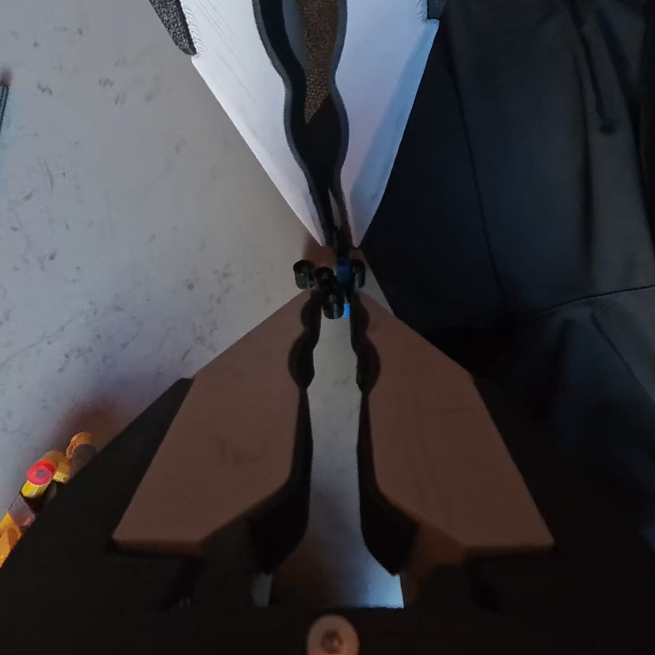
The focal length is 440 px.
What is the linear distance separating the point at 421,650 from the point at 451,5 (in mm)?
313

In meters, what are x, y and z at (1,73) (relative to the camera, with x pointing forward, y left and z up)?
(0.174, 0.124, 0.096)

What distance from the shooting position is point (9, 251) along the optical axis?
0.583 ft

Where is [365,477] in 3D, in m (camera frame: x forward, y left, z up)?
(0.074, -0.007, -0.026)

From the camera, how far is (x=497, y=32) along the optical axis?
249 mm

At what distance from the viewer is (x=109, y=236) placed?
173mm

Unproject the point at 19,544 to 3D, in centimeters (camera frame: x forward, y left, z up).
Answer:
(6.4, 4.4, -3.2)

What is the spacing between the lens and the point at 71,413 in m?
0.18

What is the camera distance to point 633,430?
0.823 ft

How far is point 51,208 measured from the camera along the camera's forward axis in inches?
6.88

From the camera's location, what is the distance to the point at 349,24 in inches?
4.10

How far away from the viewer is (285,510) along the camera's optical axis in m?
0.07

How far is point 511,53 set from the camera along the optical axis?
0.24 meters
